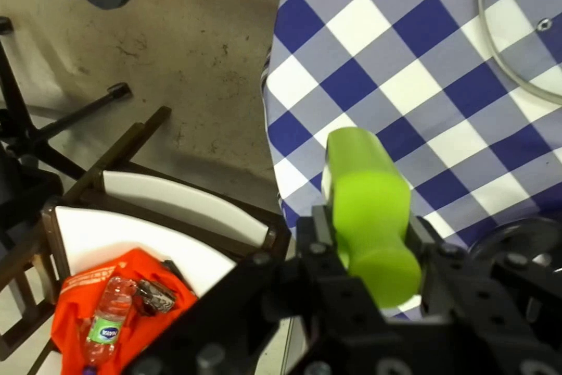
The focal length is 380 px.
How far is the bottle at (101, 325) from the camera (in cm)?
78.6
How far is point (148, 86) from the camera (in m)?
1.215
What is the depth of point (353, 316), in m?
0.089
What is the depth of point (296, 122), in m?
0.420
